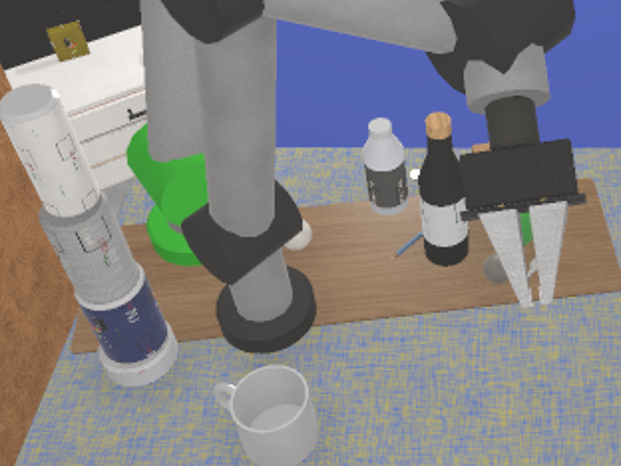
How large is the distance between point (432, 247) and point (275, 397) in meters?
0.273

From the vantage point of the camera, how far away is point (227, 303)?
118.9cm

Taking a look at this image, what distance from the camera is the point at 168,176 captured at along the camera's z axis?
3.863 feet

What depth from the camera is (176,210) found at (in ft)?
3.955

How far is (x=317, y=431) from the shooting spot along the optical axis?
1.080m

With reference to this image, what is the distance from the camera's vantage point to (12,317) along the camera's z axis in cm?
146.1

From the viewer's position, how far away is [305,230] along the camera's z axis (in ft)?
4.109

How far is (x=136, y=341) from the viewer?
1.121m

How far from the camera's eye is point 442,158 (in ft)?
3.582

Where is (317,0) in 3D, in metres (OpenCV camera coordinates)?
(0.006, -0.182, 0.726)

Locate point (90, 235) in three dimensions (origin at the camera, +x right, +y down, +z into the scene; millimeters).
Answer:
(-214, 1, 996)
